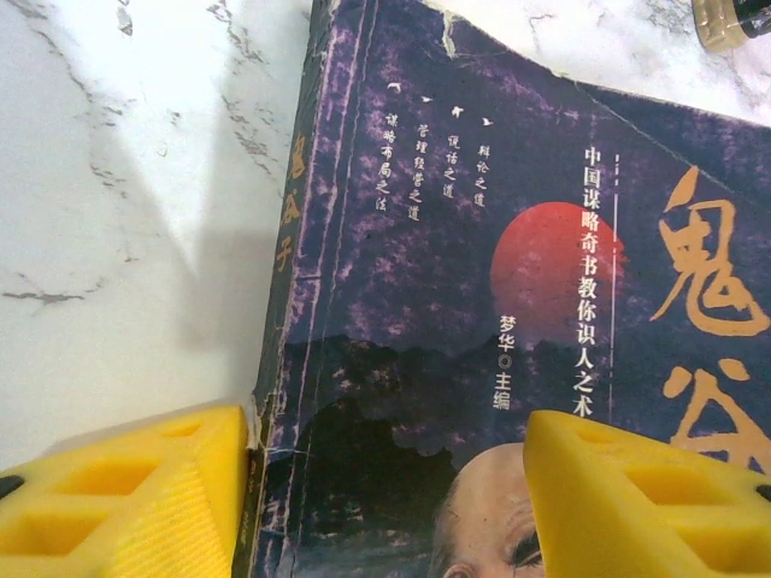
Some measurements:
How far do I shift left or right to line up with the cover at pixel x=482, y=240? 0.020 metres to the right.
How far ahead of the fingertips is the cover at pixel x=482, y=240, measured along the gripper's pointing direction? Roughly 0.028 metres.
From the camera's perspective on the wrist, up or down to point at the cover at pixel x=482, y=240? Up.
